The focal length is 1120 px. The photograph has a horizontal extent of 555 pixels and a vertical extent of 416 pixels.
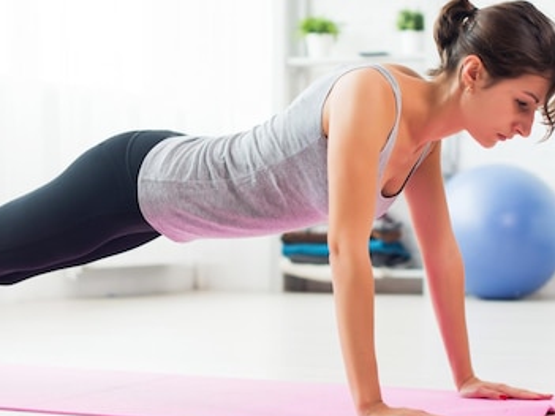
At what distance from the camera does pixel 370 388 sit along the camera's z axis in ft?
5.57

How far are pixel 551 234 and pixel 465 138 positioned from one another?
0.87m

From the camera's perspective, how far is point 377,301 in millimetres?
4844

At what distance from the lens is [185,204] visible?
192cm

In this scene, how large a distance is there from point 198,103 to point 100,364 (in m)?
3.02

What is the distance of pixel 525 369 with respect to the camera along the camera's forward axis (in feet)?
8.46

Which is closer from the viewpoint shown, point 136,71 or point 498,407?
point 498,407

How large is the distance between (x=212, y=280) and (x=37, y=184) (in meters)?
1.56

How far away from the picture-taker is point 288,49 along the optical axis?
220 inches

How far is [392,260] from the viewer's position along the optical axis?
529cm

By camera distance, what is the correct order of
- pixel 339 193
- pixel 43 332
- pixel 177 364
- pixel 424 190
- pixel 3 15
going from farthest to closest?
pixel 3 15
pixel 43 332
pixel 177 364
pixel 424 190
pixel 339 193

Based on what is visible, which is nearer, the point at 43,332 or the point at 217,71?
the point at 43,332

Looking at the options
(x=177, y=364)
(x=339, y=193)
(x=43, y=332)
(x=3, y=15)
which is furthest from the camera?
(x=3, y=15)

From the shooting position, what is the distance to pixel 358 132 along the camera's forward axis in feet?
5.54

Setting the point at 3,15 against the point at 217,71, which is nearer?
the point at 3,15

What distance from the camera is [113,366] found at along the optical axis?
2.52 m

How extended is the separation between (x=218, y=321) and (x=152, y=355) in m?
1.03

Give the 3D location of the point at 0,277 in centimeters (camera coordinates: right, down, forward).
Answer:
(-51, 13, 206)

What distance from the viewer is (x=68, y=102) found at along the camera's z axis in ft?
14.9

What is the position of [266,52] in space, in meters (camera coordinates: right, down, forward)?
(-0.06, -0.79, 5.72)

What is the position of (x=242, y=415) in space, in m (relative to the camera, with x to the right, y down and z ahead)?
(-0.06, 0.34, 1.82)

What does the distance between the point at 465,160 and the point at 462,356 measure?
3.49 metres

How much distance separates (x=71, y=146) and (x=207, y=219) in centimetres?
269
